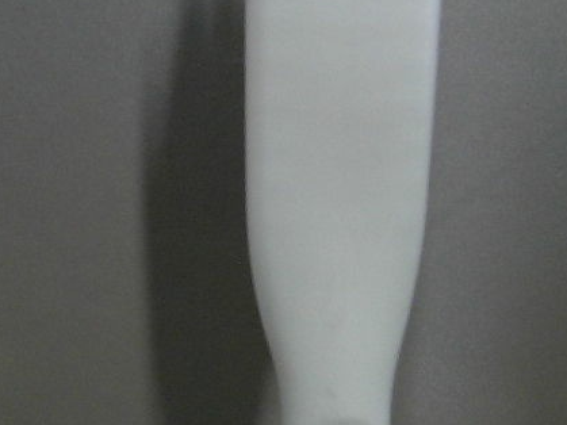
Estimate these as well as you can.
Input: How far does the camera sit from pixel (405,38) in mm? No need to be exact.
Output: Estimated at 117 mm.
Input: Which is further into the scene, pixel (466,65) or pixel (275,255)?
Output: pixel (466,65)
Input: how far behind pixel (329,0), depth-wise, is pixel (512,157) in mm? No need to be exact.
Output: 114 mm, approximately.
Input: How far is pixel (454,364) from me, looking through this camera in mm? No need to be exact.
Output: Roughly 231 mm from the viewpoint.
Input: At what distance from the camera does pixel (240,356) appear in mm? No need to be exact.
Output: About 226 mm from the camera.
Input: Estimate, in the real 3D scene, the distance from pixel (466,65) to pixel (329,0). I need it in mm. No need to be exact.
Output: Around 127 mm, point to point.
